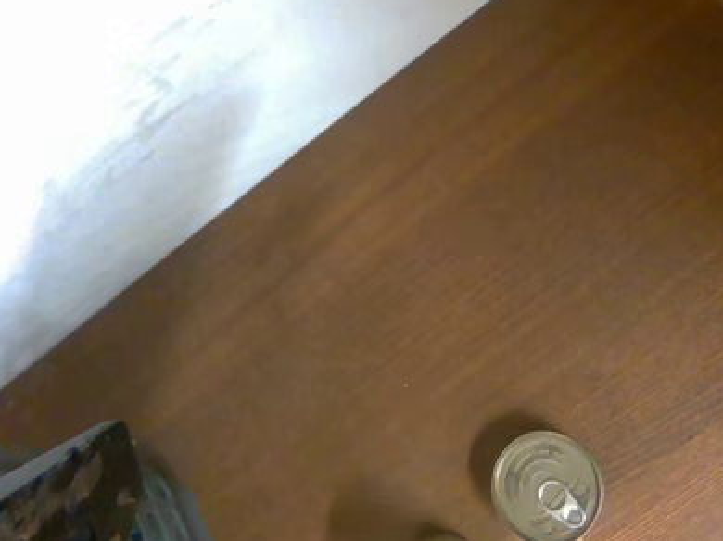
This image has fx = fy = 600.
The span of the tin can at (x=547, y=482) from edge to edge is 2.9 inches.
